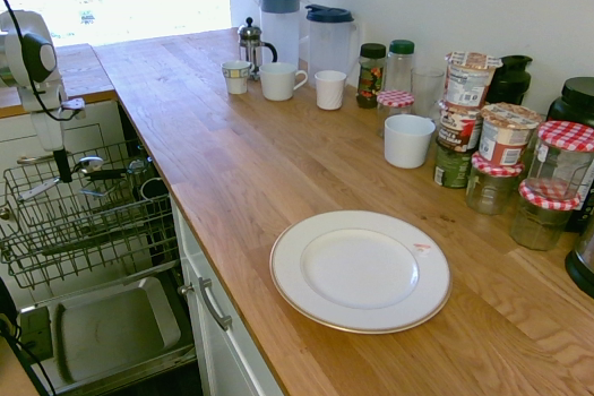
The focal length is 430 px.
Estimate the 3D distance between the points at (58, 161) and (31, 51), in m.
0.264
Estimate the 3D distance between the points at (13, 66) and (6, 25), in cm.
9.9
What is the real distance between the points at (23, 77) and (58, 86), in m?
0.117
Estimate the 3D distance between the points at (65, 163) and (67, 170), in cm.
1.8
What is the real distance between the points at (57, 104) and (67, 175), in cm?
19.1
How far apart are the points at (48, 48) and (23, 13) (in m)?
0.082
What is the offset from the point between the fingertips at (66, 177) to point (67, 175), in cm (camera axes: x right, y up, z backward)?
0.7, 0.2, 0.9
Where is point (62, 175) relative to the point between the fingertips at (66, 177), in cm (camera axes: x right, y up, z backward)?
-0.1, 0.2, 1.3
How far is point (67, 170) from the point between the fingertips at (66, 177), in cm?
2.4
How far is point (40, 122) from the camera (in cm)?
84.0
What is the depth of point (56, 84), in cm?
88.3
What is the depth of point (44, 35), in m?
0.848
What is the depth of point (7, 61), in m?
0.751
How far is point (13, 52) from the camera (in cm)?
75.1
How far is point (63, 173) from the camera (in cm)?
97.0
